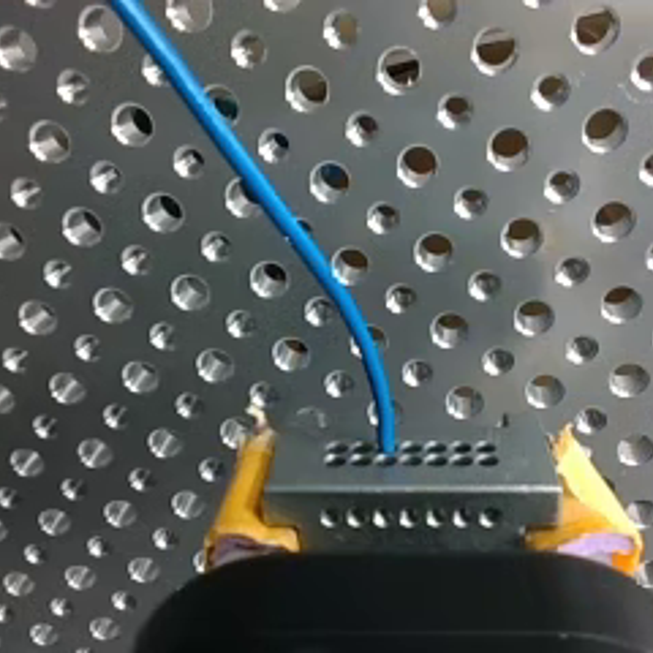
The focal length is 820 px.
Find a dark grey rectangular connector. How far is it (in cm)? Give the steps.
Pixel: (453, 496)
Opposite edges: (265, 489), (559, 489)
Span in pixels = 559 − 265 = 294 px
Actual span ≈ 4.3 cm
Depth = focal length × actual span ÷ span in pixels = 820 × 4.3 ÷ 294 = 12.0 cm
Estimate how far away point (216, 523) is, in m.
0.12
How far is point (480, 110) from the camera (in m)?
0.17
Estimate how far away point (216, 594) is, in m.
0.09
